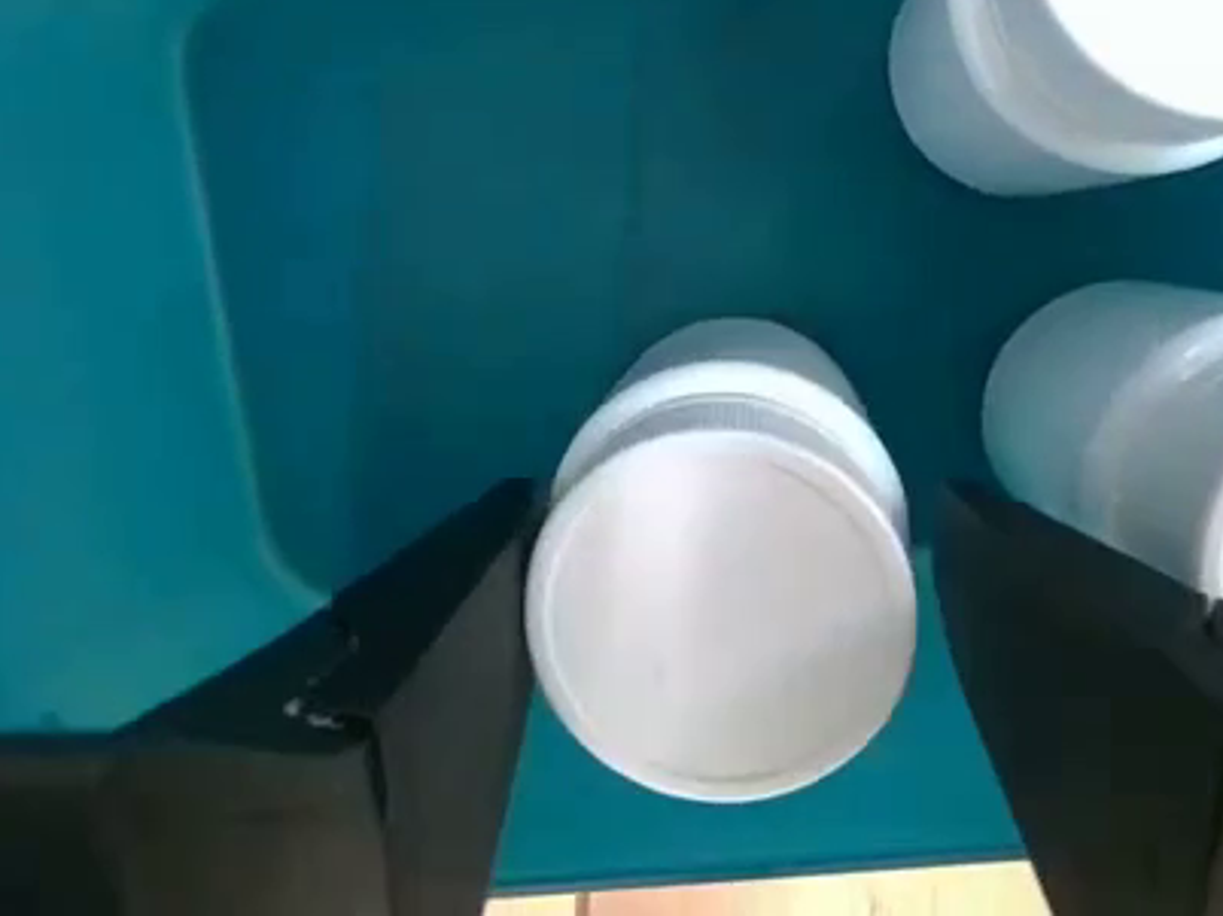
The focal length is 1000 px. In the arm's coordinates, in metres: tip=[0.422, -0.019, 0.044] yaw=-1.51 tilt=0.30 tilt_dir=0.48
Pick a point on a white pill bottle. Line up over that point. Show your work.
White pill bottle: pixel (719, 594)
Going straight down, the gripper lands at: (761, 532)
Offset right in the picture: about -0.003 m
Offset up in the picture: about 0.000 m
Picture right, in the arm's axes = (cos(yaw), sin(yaw)) = (cos(-1.51), sin(-1.51)) = (0.061, -0.998)
Picture up, in the arm's axes = (-sin(yaw), cos(yaw)) = (0.998, 0.061)
Move = offset right * picture right + offset up * picture up = -0.003 * (0.061, -0.998) + 0.000 * (0.998, 0.061) = (0.000, 0.003) m
Target = tip + move = (0.422, -0.019) + (0.000, 0.003) = (0.422, -0.016) m
Length of the move = sqrt(0.000^2 + 0.003^2) = 0.003 m
Lined up already (within 0.02 m)? 0.003 < 0.02, so yes
